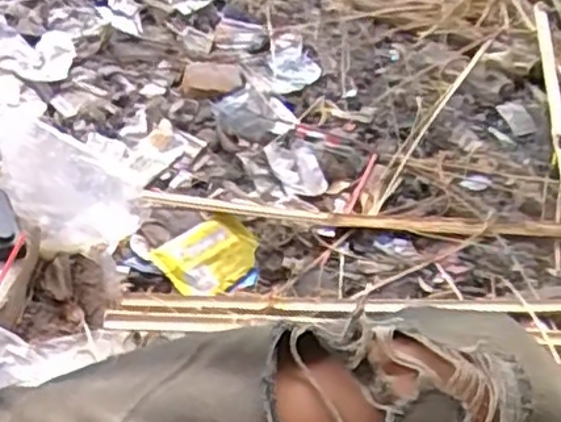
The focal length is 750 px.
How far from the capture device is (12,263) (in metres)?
0.867

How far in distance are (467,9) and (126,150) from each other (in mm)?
688

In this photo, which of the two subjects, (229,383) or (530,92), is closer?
(229,383)

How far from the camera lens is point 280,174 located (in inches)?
45.02

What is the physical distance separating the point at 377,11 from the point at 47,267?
0.782 metres

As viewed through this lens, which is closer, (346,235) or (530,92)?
(346,235)

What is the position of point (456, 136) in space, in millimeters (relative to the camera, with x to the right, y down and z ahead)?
(283, -120, 1262)

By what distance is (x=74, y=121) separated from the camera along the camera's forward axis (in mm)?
1158

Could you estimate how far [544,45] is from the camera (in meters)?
1.430

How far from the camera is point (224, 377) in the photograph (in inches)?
15.24

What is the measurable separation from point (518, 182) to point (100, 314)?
0.678 meters

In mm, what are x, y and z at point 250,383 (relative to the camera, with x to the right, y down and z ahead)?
(-16, 88, 379)

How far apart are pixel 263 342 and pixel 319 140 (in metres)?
0.828

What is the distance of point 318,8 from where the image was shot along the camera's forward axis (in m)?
1.399

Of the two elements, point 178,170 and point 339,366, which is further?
point 178,170

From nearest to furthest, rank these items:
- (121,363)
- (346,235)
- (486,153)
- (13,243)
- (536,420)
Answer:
(536,420)
(121,363)
(13,243)
(346,235)
(486,153)

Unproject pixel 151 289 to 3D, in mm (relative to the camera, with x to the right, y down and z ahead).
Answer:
(-169, 103, 963)

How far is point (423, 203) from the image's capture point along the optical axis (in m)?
1.144

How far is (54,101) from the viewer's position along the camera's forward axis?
117.3cm

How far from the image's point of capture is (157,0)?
4.419ft

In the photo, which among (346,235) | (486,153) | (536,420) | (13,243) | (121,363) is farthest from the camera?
(486,153)

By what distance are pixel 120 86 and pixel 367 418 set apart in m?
0.952

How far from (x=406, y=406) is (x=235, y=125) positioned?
2.909 feet
